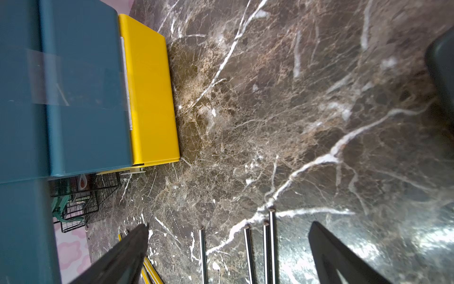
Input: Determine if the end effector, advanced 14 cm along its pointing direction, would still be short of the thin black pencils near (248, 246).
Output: no
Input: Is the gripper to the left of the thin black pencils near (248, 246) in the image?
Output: yes
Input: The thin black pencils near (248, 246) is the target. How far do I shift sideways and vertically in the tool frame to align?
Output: 2.7 cm to the right; 10.6 cm down
